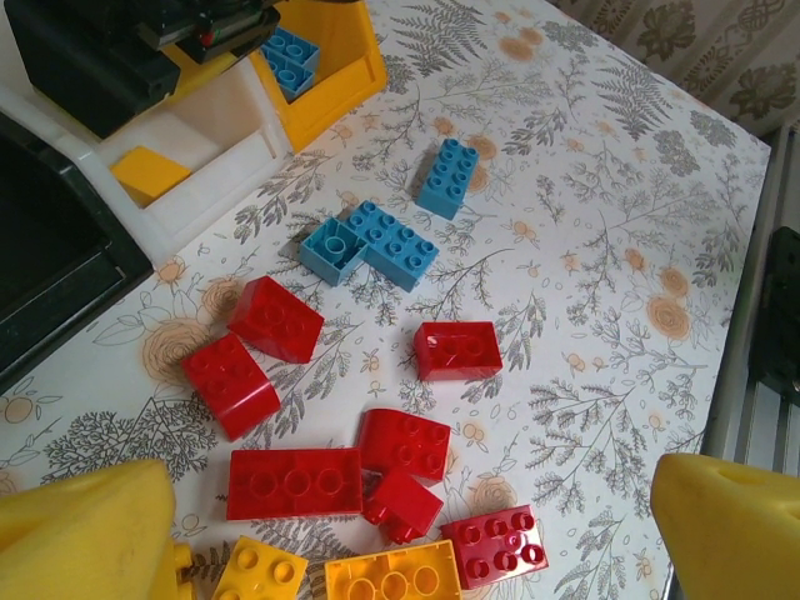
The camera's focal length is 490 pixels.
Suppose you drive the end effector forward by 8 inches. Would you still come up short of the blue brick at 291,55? Yes.
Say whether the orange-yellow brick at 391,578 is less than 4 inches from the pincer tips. No.
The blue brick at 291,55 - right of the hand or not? No.
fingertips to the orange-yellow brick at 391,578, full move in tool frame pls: Left 0.3 inches; down 5.9 inches; forward 3.2 inches.
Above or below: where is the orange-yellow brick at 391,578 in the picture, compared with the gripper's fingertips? Below.
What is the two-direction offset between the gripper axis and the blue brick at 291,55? Left 3.6 inches; up 3.1 inches.
